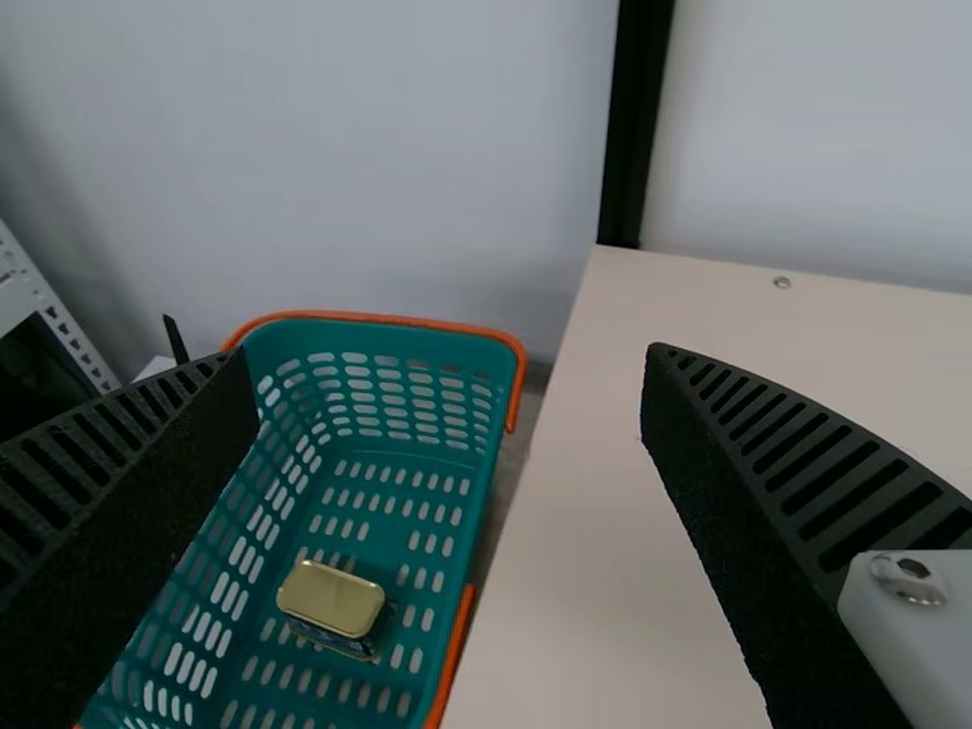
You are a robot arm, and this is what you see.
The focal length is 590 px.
### length the can please
In inches, please.
3.6 inches

### How much jaw opening does the can require (inches)?
2.5 inches

### Ranking the basket and the can by distance from the camera, which comes out farther?
The basket

